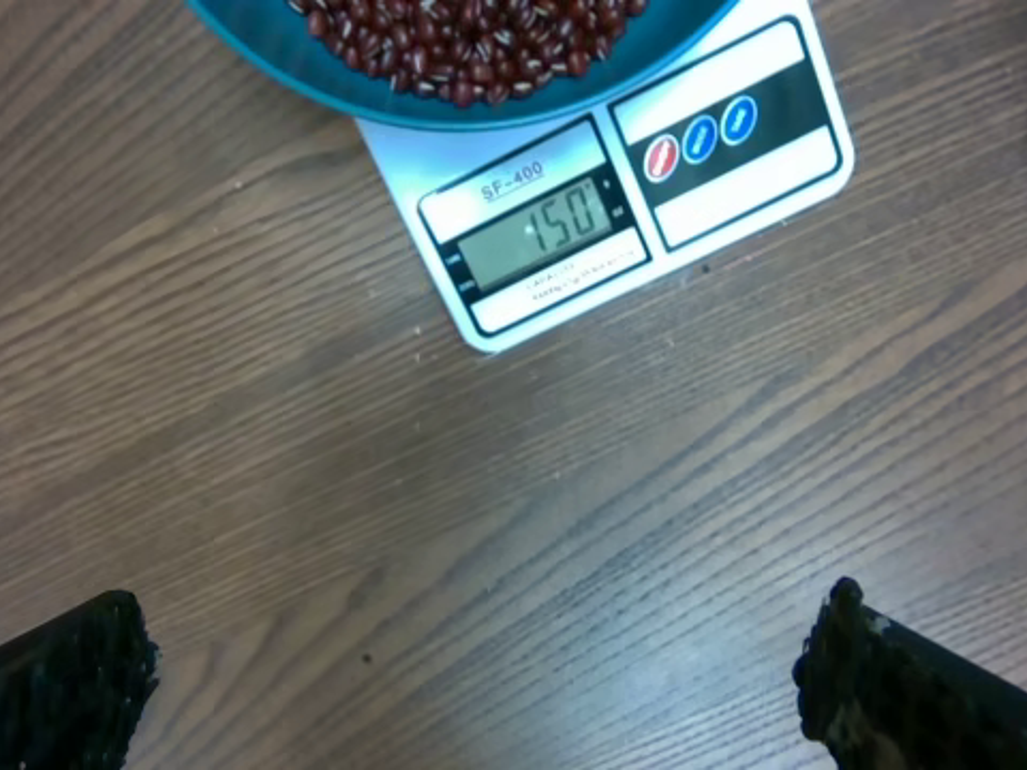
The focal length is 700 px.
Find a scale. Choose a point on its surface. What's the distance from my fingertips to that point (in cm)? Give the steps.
Where the fingertips would meet: pixel (483, 632), depth ≈ 9.5 cm
Scale: pixel (565, 206), depth ≈ 24.8 cm
Forward = object depth − fingertip depth = 24.8 − 9.5 = 15.3 cm
Right of the fingertips ≈ 2.8 cm
Down from the fingertips ≈ -9.8 cm
Distance = √(forward² + right² + down²) = √(15.3² + 2.8² + (-9.8)²) = 18.4 cm
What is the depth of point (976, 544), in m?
0.283
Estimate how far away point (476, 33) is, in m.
0.204
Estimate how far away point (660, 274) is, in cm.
25.3
